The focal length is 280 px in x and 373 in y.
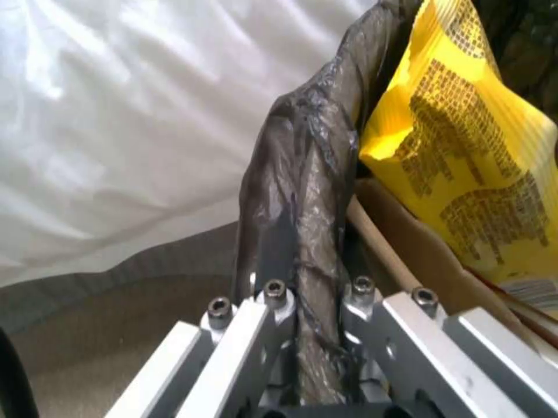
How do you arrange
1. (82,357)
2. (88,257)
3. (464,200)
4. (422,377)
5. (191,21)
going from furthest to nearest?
1. (82,357)
2. (88,257)
3. (191,21)
4. (464,200)
5. (422,377)

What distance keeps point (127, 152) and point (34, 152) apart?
0.262 feet

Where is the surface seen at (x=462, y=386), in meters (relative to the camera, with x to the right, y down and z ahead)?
(0.042, 0.029, 0.063)

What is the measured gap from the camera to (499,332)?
0.08m

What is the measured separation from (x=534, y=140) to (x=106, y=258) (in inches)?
15.44

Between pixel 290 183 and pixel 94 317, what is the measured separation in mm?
656

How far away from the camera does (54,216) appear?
0.29m

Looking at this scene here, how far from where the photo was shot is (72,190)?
0.28 meters

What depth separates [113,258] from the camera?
0.35 meters

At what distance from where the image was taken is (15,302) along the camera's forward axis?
590 mm

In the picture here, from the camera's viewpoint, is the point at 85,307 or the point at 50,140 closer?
the point at 50,140

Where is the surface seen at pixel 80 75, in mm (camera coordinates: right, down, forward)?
(-163, -85, 234)

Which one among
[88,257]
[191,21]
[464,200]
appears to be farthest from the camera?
[88,257]

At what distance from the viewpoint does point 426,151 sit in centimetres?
11.3

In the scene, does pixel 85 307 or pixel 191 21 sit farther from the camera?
pixel 85 307

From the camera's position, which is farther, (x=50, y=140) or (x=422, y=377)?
(x=50, y=140)

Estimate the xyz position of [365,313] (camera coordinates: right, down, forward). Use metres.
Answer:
(0.030, 0.026, 0.098)

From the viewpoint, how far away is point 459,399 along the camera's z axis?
62 mm

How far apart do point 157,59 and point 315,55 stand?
138 millimetres

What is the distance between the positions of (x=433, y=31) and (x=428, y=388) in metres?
0.09

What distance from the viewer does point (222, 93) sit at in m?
0.26

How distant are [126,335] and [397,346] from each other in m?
0.63

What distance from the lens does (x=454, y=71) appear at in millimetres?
97
